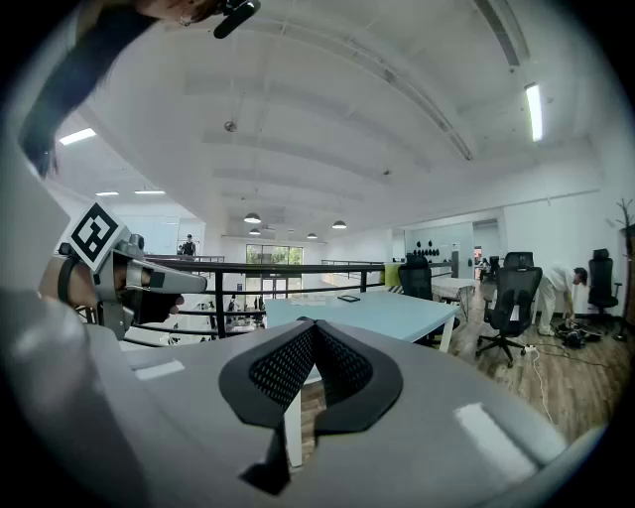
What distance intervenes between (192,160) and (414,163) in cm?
568.8

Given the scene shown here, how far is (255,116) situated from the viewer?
224.4cm

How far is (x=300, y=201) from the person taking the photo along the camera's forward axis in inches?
227.73

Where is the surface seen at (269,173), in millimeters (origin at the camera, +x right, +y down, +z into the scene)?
(-1462, -2191, 4127)

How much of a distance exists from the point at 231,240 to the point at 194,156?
12.692 ft

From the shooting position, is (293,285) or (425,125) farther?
(293,285)

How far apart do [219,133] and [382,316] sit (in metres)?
4.191

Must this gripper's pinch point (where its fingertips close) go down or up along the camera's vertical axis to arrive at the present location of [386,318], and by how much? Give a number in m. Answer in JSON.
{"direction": "down", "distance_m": 0.333}

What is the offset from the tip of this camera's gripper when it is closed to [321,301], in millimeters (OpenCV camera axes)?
(33, 326, 887)

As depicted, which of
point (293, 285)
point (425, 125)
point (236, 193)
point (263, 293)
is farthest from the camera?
point (293, 285)

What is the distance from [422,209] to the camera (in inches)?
140.45

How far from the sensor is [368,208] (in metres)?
5.480

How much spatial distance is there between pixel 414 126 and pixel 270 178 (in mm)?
4008

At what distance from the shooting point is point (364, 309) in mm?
904

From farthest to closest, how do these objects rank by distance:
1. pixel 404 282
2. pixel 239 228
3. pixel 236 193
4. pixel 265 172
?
pixel 239 228, pixel 236 193, pixel 265 172, pixel 404 282

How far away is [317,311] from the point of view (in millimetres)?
866

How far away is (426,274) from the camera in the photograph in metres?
1.613

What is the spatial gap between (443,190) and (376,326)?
4164 mm

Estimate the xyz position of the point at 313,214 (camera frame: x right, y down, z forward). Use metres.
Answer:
(-0.236, -1.454, 6.847)

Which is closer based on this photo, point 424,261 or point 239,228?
point 424,261

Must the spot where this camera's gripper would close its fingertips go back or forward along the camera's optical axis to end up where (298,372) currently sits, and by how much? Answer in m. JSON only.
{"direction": "back", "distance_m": 0.025}

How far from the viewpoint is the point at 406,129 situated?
2268mm

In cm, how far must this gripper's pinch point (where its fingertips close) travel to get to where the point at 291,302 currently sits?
95.1

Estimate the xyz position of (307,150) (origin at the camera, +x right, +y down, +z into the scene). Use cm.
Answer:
(-26.9, -234.0, 329.6)

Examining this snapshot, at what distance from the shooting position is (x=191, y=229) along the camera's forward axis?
4083mm

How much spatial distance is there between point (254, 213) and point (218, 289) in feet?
12.011

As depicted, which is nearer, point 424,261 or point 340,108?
point 424,261
